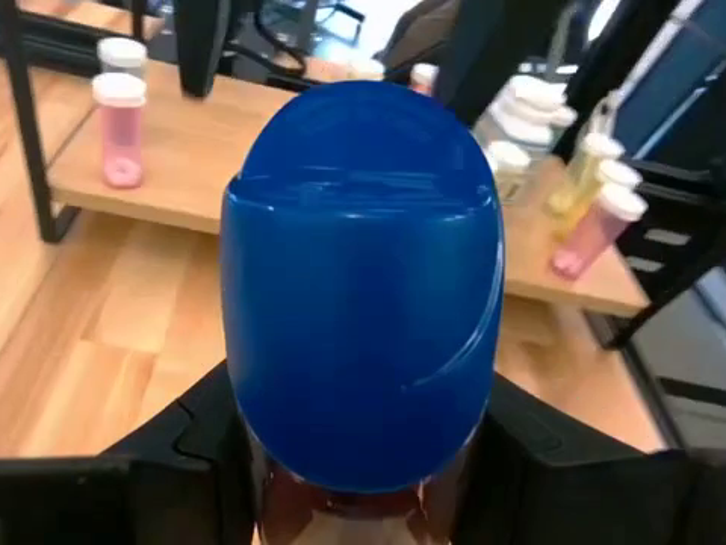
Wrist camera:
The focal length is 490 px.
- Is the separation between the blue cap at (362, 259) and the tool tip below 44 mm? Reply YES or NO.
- NO
